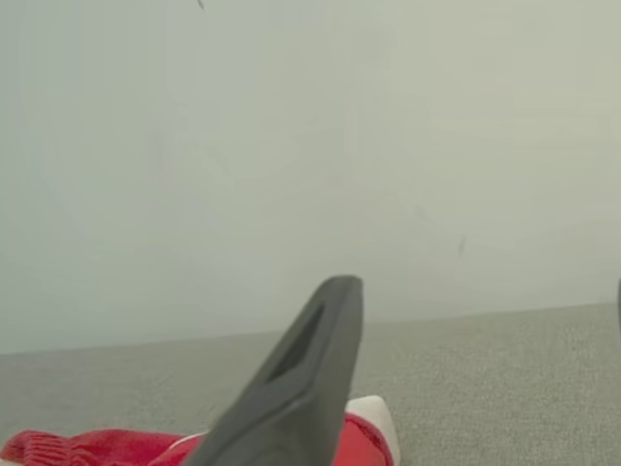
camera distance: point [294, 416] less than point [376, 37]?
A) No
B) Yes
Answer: B)
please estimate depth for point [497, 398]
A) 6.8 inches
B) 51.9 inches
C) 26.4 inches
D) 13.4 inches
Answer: D)
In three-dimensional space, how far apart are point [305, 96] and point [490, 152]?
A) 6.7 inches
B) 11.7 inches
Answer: A)
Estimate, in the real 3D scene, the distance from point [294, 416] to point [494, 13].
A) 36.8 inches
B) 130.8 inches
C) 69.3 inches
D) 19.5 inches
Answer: D)
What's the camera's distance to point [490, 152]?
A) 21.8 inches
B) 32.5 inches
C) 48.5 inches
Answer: A)
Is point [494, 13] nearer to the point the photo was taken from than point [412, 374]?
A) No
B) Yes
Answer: A)
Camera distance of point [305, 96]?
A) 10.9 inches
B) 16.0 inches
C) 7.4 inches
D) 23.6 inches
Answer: D)
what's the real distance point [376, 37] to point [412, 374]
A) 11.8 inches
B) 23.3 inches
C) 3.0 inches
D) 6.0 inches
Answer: A)
